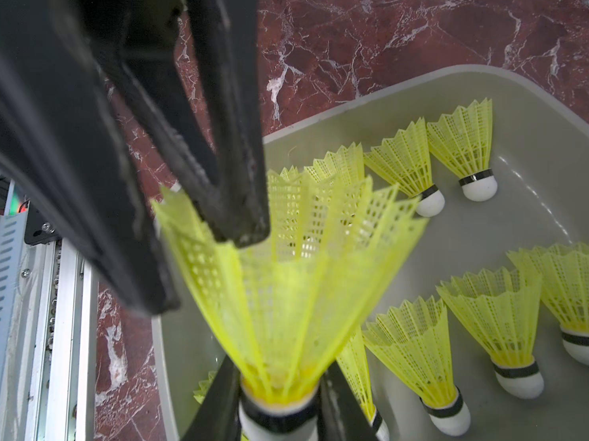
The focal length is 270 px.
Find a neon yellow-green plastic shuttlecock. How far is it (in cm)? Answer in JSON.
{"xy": [461, 131], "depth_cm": 23.3}
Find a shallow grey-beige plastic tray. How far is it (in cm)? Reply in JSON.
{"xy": [572, 194], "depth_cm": 21.7}
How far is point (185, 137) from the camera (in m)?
0.07
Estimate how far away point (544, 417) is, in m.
0.17
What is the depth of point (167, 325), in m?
0.20
